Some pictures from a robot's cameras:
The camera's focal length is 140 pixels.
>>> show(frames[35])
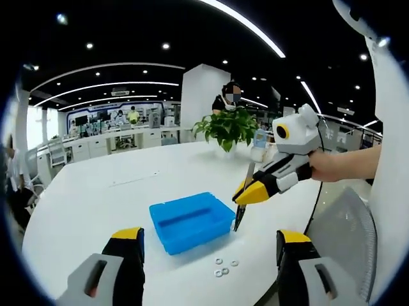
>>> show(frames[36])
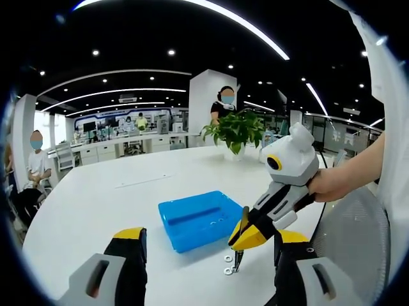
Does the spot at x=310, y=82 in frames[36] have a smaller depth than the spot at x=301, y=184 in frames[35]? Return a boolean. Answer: False
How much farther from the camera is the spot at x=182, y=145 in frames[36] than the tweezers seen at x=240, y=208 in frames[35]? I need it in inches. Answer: 134.4 inches.
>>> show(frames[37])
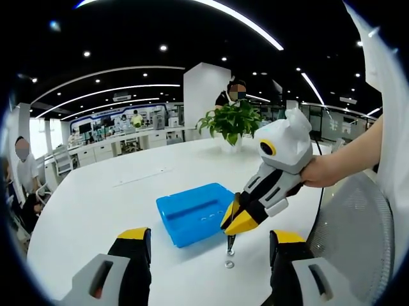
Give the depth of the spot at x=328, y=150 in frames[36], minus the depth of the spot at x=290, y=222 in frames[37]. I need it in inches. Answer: 140.7 inches.
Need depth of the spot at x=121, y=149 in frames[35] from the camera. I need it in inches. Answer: About 143.2 inches.
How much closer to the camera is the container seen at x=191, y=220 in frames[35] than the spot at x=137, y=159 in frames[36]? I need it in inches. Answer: 20.4 inches.
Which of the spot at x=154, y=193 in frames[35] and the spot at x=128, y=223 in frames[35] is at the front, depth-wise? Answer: The spot at x=128, y=223 in frames[35].
